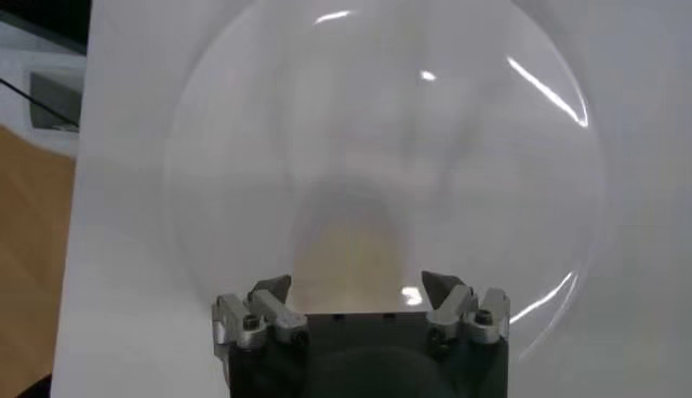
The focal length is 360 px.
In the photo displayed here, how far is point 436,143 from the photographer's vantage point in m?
0.278

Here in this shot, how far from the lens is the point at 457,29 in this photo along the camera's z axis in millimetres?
270

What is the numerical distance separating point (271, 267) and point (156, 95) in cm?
16.5

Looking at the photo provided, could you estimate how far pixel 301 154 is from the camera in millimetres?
276

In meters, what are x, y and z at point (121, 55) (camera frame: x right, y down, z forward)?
(-0.181, -0.120, 0.282)

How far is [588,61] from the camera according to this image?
28.8 cm

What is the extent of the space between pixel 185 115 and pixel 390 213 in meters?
0.168

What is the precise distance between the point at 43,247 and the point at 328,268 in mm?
1168

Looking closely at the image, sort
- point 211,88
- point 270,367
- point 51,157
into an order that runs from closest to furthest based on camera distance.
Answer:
point 270,367 < point 211,88 < point 51,157

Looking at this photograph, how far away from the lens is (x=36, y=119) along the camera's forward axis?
80.1 cm

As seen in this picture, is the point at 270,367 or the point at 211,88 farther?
the point at 211,88

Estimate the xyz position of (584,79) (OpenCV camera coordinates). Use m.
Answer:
(0.192, -0.102, 0.287)

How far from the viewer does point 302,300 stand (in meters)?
0.273

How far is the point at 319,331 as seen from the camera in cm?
14.9

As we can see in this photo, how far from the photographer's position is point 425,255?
0.905 feet

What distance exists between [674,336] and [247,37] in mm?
405

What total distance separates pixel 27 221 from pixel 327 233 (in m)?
1.200

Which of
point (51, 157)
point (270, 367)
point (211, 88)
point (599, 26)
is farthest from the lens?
point (51, 157)

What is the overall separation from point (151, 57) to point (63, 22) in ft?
1.967

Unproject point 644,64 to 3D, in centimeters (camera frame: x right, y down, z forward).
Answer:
(24.3, -11.5, 28.8)

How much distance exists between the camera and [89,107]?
280 mm

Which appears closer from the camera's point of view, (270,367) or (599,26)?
(270,367)

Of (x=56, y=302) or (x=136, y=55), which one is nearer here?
(x=136, y=55)
